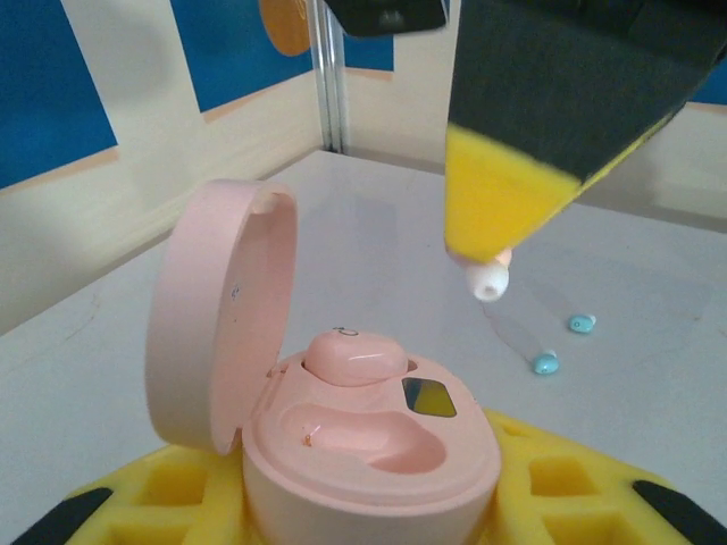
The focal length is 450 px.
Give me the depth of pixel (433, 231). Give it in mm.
570 mm

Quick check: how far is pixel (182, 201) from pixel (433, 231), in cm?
34.9 cm

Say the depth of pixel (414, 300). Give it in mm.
464 mm

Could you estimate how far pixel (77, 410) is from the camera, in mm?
376 mm

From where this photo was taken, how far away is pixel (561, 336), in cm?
41.1 cm

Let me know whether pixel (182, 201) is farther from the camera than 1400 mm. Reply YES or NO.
NO

